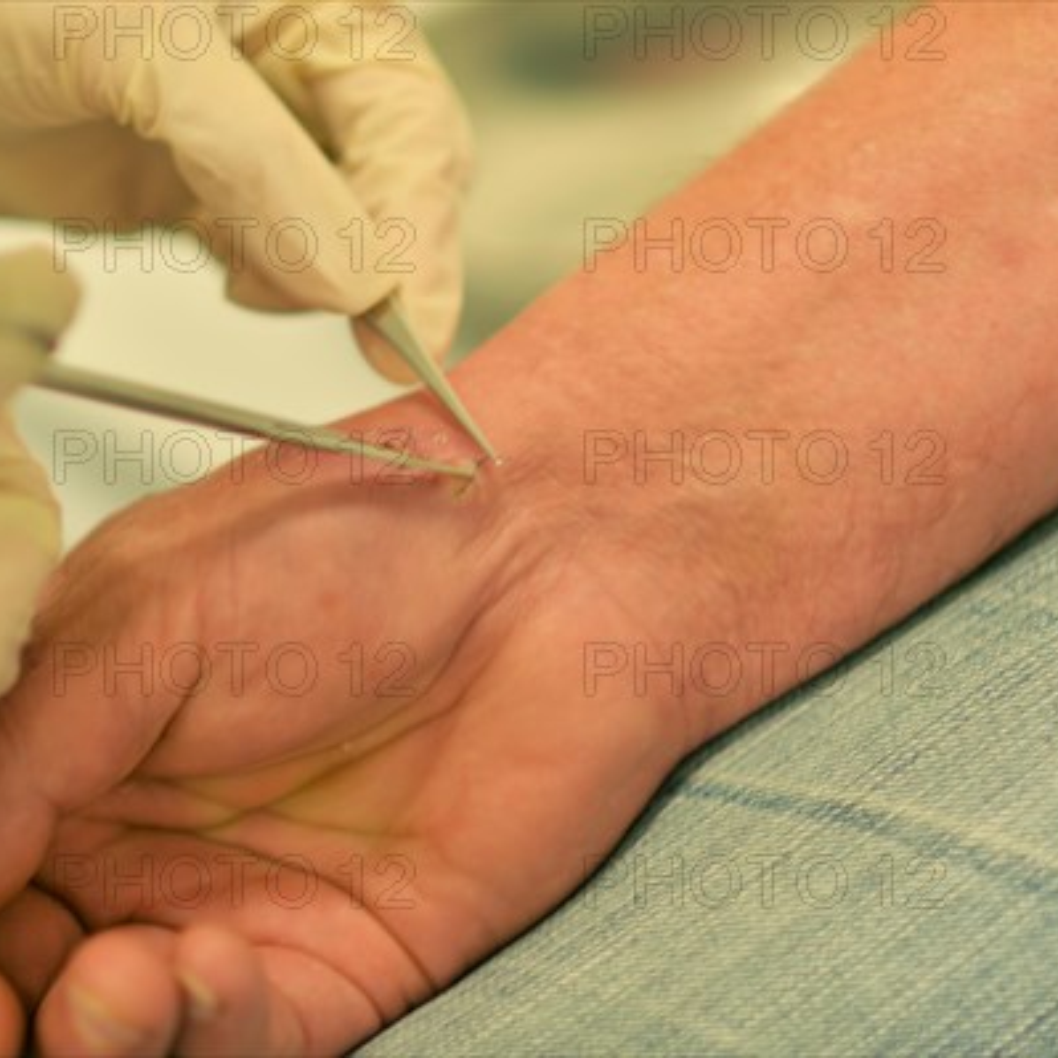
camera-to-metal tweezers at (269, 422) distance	39.1 cm
